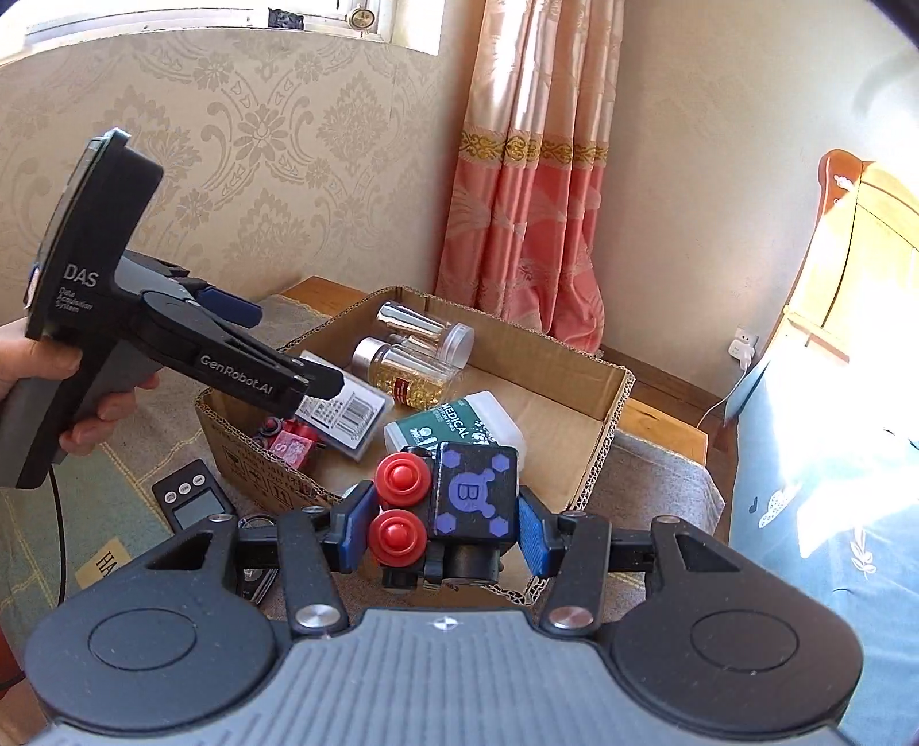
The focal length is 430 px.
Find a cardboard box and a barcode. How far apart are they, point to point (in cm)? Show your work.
Cardboard box: pixel (566, 397), depth ≈ 40.0 cm
Barcode: pixel (359, 412), depth ≈ 32.7 cm
Difference in the image plane ≈ 18.4 cm
Depth difference = 40.0 - 32.7 = 7.3 cm
Total distance = √(difference in the image plane² + depth difference²) = √(18.4² + 7.3²) = 19.8 cm
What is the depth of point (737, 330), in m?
1.184
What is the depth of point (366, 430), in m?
0.321
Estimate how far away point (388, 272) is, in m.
0.813
